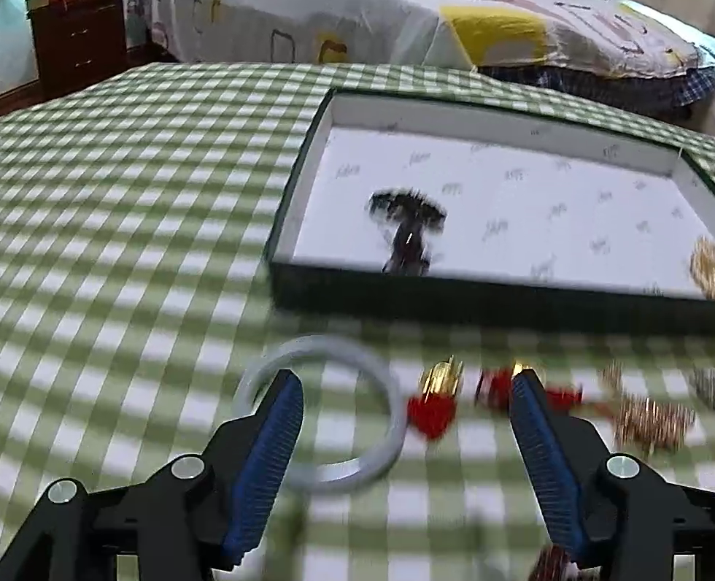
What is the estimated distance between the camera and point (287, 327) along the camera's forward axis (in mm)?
208

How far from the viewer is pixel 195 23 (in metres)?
1.135

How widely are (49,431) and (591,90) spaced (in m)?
0.968

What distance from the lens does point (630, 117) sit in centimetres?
51.5

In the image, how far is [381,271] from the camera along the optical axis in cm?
18.6

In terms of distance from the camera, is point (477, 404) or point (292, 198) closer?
point (477, 404)

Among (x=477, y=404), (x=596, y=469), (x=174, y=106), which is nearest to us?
(x=596, y=469)

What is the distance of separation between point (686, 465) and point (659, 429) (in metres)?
0.024

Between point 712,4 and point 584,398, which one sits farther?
point 712,4

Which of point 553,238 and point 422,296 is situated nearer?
point 422,296

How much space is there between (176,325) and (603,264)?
0.246 m

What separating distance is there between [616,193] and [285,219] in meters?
0.264

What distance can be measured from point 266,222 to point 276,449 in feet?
0.601

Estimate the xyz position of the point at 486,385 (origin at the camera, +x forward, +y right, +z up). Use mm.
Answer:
(183, 54, -41)

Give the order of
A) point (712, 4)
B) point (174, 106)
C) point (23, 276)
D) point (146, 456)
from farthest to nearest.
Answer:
point (712, 4)
point (174, 106)
point (23, 276)
point (146, 456)

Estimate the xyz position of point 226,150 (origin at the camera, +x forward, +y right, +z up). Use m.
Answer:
(0.321, -0.101, 0.104)

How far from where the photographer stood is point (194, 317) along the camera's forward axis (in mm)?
209

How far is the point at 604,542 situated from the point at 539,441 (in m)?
0.032

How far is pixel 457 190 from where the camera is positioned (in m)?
0.295

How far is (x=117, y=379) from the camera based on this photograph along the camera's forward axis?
18.1 centimetres

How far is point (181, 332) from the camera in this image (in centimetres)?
20.2

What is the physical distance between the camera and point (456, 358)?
200mm

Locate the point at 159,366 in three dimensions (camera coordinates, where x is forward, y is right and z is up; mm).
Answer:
(187, -90, -35)
